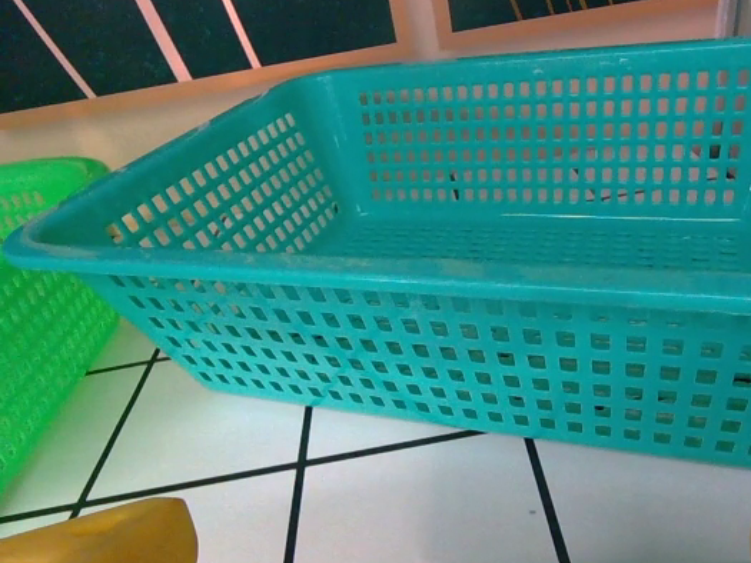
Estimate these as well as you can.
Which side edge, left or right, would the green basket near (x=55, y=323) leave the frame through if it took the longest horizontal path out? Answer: right
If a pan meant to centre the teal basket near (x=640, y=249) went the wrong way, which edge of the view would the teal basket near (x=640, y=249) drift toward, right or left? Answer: right
